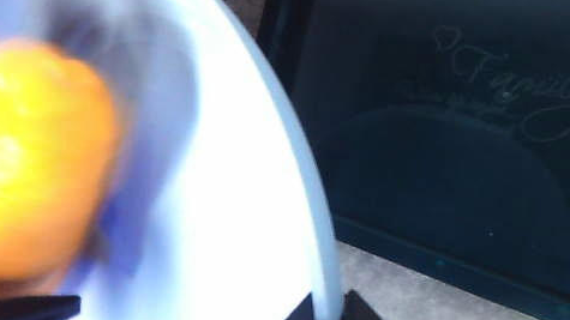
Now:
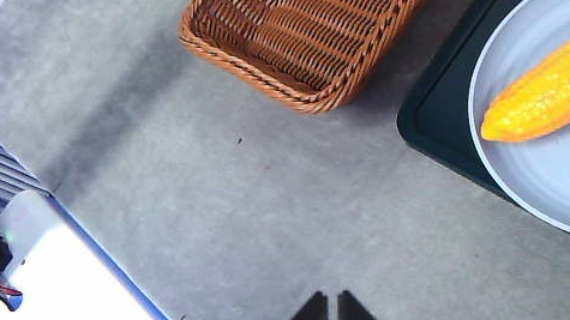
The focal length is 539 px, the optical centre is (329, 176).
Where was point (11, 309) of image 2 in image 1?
out of view
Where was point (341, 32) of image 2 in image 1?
hidden
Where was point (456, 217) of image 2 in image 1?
hidden
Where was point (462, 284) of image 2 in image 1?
out of view
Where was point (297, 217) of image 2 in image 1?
out of view
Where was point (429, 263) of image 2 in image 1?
out of view
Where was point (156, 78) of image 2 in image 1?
out of view
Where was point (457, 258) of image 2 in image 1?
out of view
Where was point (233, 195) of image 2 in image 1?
out of view
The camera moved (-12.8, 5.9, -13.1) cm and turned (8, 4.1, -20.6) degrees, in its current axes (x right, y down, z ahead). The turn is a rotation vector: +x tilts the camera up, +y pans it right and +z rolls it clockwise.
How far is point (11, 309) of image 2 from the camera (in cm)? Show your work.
Same point in image 1: out of view, so can't triangulate
Depth ≈ 50.8 cm
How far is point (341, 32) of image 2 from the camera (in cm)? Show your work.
Same point in image 1: hidden, so can't triangulate
Depth ≈ 46.1 cm
